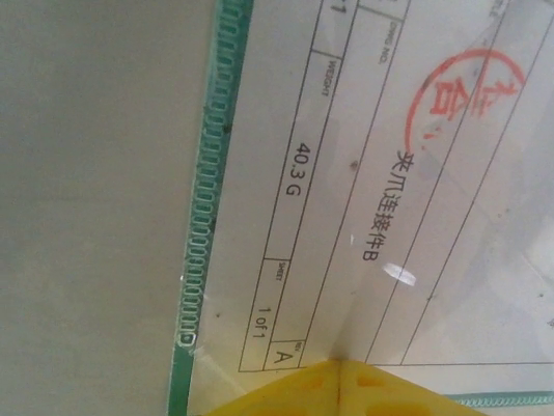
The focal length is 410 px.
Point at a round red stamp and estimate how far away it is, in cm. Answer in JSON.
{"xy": [478, 79], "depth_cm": 7.2}
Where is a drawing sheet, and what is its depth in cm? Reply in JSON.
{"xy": [441, 215], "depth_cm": 8.4}
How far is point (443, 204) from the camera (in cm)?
8.3
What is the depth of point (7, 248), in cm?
6.5
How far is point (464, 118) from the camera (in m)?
0.07
